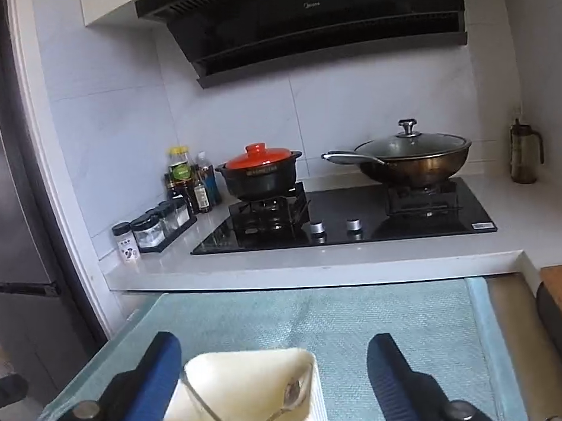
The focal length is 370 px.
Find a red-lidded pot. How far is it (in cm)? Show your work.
Position in the image: (259, 174)
Endpoints: (221, 166), (296, 179)
Apparent span = sqrt((296 - 221)**2 + (179 - 166)**2) = 76 px
Physical span ~ 21.9 cm
Distance from the camera = focal length * physical span / apparent span = 370 * 21.9 / 76 = 106.6 cm
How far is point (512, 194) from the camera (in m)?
0.863
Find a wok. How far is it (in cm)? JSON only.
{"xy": [418, 160], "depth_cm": 77.9}
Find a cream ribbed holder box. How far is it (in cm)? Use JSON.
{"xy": [243, 385], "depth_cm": 44.5}
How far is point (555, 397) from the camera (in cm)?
35.5
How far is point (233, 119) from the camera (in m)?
1.284
